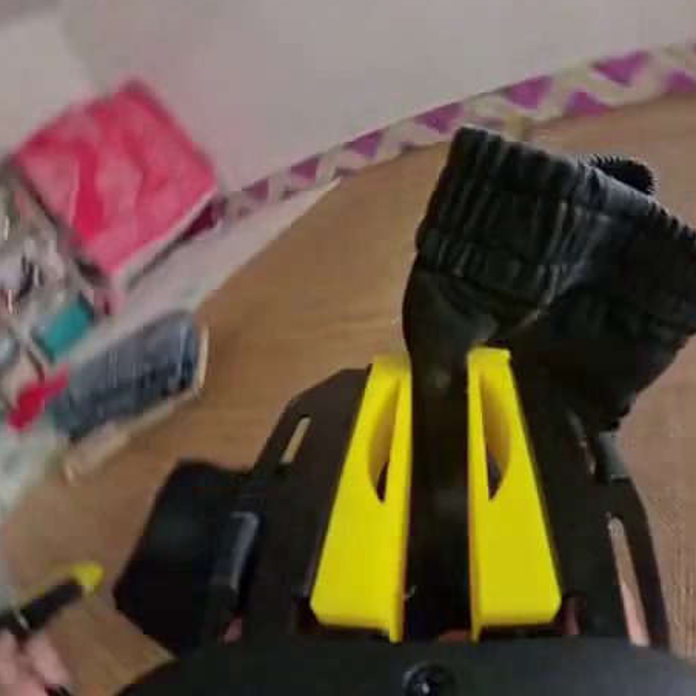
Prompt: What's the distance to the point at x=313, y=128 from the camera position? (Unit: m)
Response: Approximately 2.39 m

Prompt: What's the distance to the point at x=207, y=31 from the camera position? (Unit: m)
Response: Approximately 2.22 m

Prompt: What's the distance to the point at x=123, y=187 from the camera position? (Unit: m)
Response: Approximately 2.59 m

